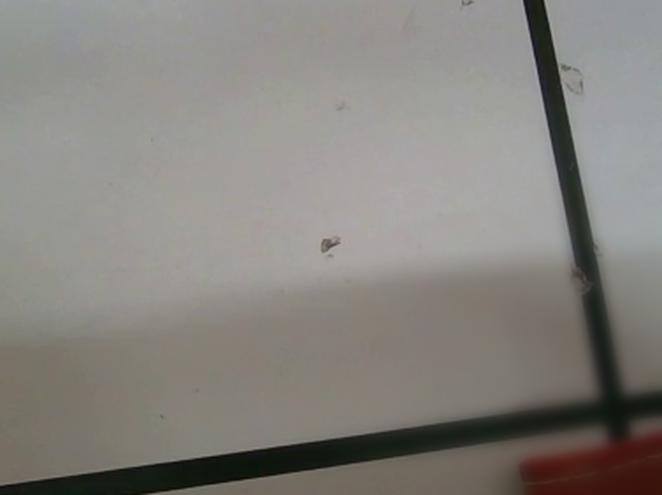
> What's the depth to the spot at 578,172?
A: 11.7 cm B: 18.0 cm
A
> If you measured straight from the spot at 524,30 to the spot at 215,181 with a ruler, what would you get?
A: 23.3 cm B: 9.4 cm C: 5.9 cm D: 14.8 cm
C
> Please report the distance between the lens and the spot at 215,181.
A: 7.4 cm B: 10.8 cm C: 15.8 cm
B
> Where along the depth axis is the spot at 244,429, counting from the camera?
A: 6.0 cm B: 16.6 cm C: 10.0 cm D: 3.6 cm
C
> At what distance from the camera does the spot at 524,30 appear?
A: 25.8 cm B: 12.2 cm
B
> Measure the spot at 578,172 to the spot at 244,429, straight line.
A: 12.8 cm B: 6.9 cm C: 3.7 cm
B
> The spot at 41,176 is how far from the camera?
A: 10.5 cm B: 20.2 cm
A
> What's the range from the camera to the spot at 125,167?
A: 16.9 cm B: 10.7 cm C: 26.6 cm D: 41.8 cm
B
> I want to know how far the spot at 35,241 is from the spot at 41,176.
1.0 cm
